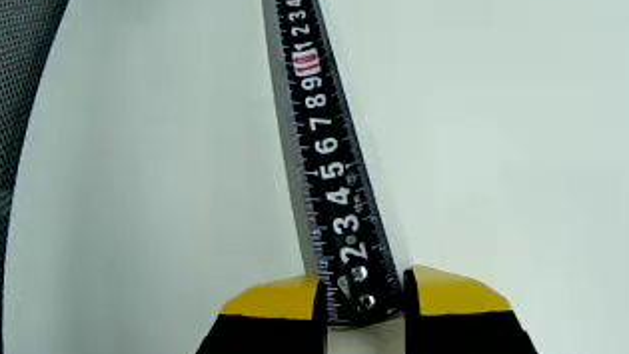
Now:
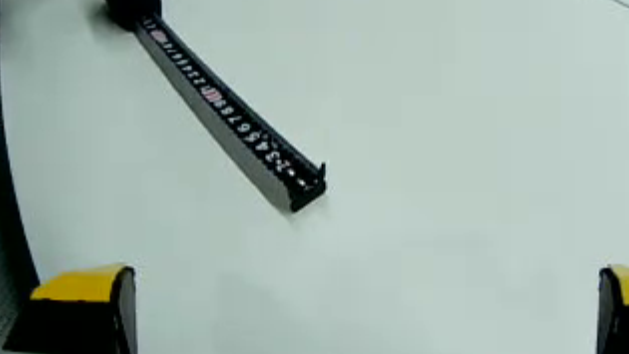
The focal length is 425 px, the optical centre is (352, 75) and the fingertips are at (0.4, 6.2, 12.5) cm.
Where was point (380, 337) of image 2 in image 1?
out of view
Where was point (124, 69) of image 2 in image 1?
out of view
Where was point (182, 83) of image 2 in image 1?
[273, 16]
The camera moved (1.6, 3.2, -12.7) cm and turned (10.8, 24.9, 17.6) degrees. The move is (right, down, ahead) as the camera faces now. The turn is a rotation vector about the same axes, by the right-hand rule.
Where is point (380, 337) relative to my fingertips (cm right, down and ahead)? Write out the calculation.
Same point in image 1: out of view, so can't triangulate
Estimated depth ~ 16.6 cm
Right of the camera ~ 1.3 cm
Down from the camera ~ 11.8 cm
Offset = (right, down, depth) - fingertips = (1.3, 11.8, 16.6) - (0.4, 6.2, 12.5) = (0.9, 5.6, 4.1) cm
Between the fingers? no
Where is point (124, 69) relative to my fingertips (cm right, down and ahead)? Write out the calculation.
Same point in image 1: out of view, so can't triangulate
Estimated depth ~ 30.3 cm
Right of the camera ~ -18.1 cm
Down from the camera ~ -0.5 cm
Offset = (right, down, depth) - fingertips = (-18.1, -0.5, 30.3) - (0.4, 6.2, 12.5) = (-18.5, -6.7, 17.8) cm
Between the fingers? no
